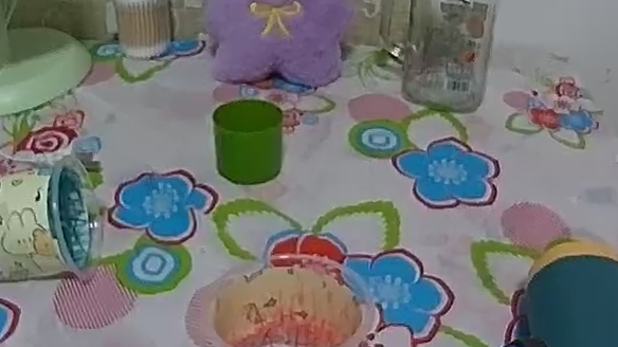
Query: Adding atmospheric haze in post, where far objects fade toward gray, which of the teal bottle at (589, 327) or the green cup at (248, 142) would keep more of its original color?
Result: the teal bottle
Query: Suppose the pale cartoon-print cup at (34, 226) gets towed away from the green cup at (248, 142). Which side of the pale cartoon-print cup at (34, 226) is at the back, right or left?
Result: right
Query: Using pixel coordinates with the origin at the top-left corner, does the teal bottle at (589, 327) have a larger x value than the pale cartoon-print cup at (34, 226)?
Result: yes
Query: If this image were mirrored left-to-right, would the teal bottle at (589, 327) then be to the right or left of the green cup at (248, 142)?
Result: left
